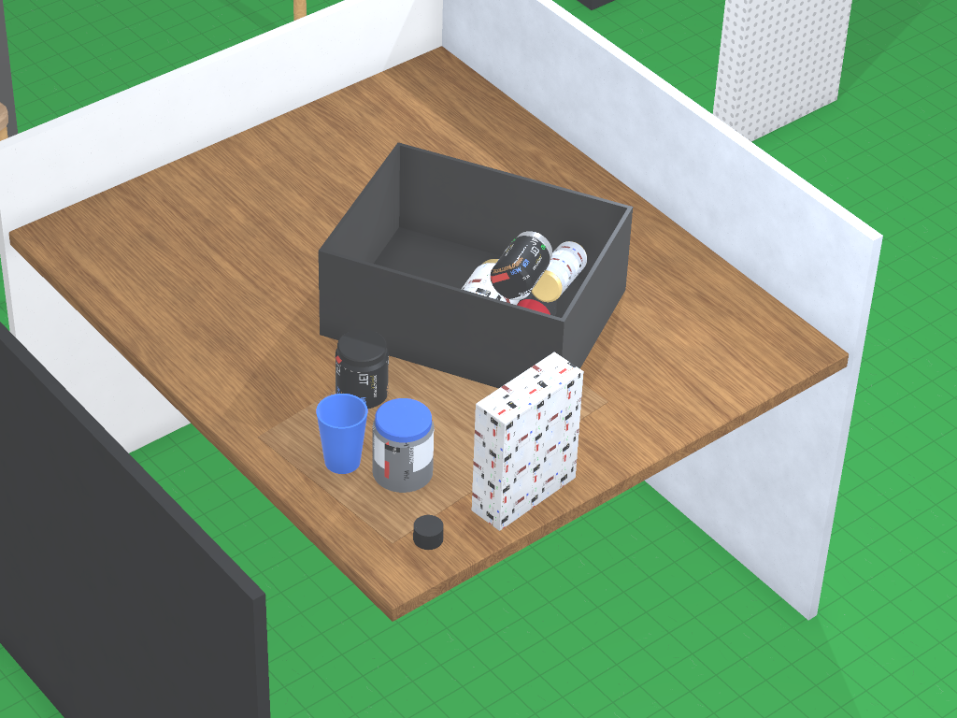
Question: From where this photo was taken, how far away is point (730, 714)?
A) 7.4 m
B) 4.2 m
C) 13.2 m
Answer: B

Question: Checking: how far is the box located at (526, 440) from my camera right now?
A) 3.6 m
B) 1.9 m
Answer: A

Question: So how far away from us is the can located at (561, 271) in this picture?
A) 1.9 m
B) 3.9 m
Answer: B

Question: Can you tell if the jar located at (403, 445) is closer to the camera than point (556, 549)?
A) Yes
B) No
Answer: A

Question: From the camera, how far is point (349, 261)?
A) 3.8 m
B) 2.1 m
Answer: A

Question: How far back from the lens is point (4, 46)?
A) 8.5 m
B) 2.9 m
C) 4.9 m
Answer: C

